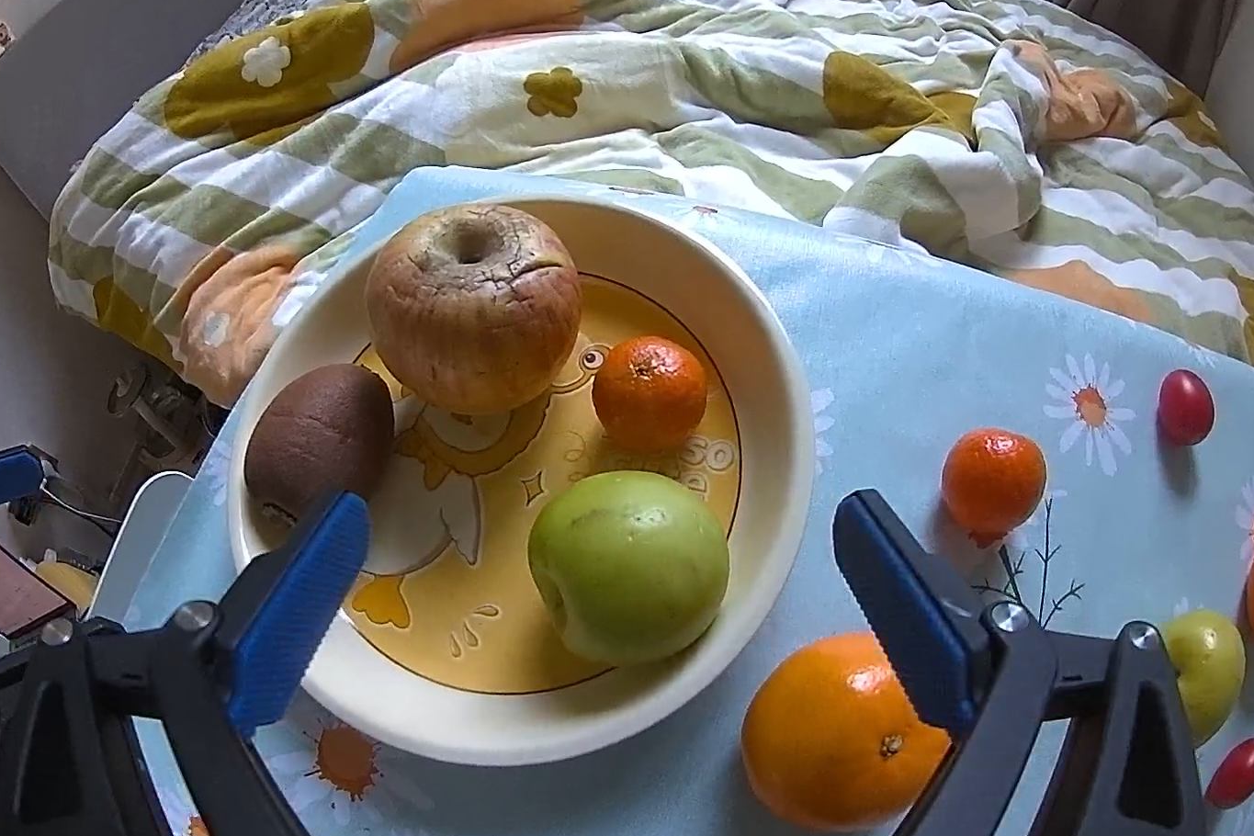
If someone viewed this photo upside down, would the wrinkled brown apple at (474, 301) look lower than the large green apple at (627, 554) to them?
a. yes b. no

a

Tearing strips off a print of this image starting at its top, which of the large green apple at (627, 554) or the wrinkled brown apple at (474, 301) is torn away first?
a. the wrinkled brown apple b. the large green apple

a

